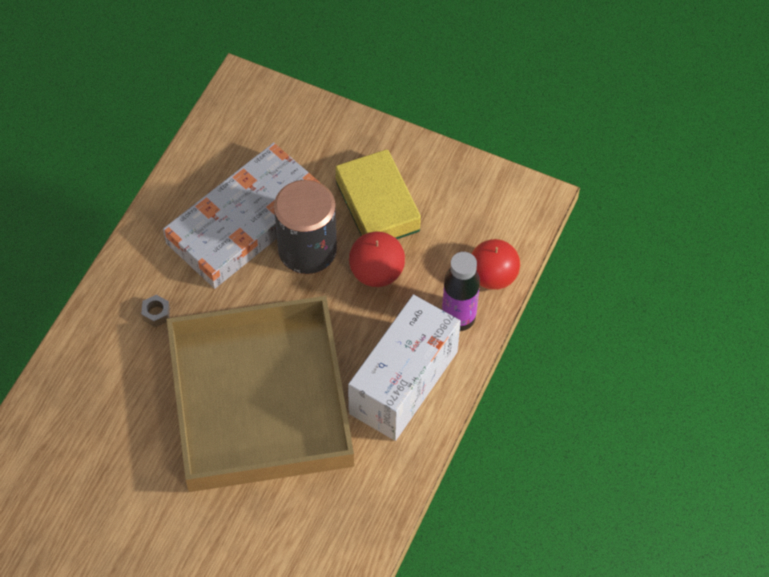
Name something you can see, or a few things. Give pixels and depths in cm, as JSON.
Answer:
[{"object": "box", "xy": [404, 367], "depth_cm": 186.1}, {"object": "bottle", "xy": [461, 289], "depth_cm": 189.3}]

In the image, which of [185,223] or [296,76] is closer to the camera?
[185,223]

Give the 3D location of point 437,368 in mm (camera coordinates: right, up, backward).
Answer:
(63, -95, -1910)

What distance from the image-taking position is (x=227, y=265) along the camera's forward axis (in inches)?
78.23

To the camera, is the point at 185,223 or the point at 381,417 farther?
the point at 185,223

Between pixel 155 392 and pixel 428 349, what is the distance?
336 millimetres

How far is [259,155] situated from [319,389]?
328 mm

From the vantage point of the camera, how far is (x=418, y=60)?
314.6 cm

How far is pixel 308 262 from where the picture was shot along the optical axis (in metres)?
1.99

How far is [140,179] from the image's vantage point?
300.3cm

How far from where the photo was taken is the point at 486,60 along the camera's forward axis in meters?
3.15

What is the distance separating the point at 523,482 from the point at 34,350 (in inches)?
34.82

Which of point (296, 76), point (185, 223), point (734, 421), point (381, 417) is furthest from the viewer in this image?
point (296, 76)

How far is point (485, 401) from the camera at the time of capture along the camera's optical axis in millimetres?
2780

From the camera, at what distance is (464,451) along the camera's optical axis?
273.2 centimetres

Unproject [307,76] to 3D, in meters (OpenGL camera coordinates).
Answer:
(-0.150, 0.412, -3.125)

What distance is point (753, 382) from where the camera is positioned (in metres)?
2.80

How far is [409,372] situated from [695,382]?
1.07m
